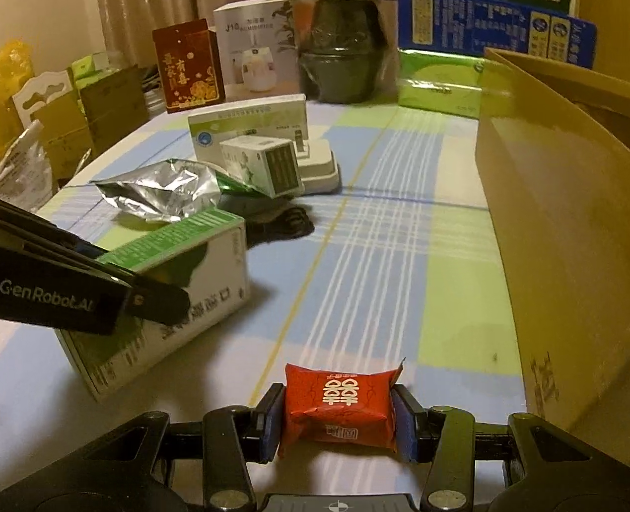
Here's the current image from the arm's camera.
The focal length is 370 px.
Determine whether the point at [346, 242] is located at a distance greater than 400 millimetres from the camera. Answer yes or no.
No
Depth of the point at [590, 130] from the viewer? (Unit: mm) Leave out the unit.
100
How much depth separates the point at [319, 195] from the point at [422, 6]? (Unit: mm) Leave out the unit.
84
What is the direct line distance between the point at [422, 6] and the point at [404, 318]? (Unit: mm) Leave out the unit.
439
